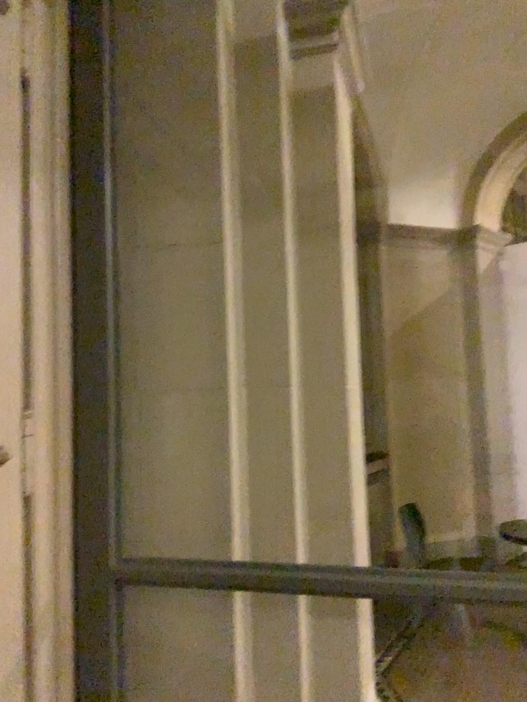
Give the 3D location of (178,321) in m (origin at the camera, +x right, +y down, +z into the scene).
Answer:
(-0.29, -0.08, 2.04)

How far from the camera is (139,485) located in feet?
6.43

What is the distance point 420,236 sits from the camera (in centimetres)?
162

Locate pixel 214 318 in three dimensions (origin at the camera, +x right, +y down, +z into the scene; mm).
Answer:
(-167, -87, 2018)

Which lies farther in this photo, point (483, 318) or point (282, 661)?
point (282, 661)

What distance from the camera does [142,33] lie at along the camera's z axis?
81.6 inches

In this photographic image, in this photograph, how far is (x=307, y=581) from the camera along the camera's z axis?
165 centimetres

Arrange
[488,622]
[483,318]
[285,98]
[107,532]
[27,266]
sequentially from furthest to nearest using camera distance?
[488,622]
[285,98]
[107,532]
[27,266]
[483,318]

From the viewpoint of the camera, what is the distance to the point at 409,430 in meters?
1.62

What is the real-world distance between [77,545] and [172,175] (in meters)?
1.29

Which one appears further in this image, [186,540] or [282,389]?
[282,389]

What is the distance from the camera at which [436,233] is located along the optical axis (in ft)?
5.26

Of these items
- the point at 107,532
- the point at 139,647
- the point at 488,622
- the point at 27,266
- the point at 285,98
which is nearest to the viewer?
the point at 27,266

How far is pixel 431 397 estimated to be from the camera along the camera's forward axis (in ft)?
5.29

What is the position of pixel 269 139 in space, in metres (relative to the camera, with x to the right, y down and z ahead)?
(0.03, -0.77, 2.21)

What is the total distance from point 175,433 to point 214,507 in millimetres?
284

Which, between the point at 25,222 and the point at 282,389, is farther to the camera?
the point at 282,389

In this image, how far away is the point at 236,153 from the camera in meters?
2.12

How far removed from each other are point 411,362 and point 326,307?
0.69 metres

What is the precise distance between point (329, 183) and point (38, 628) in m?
1.80

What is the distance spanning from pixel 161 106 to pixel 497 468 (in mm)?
1639

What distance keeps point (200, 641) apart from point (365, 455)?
2.77 ft

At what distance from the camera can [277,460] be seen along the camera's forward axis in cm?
208
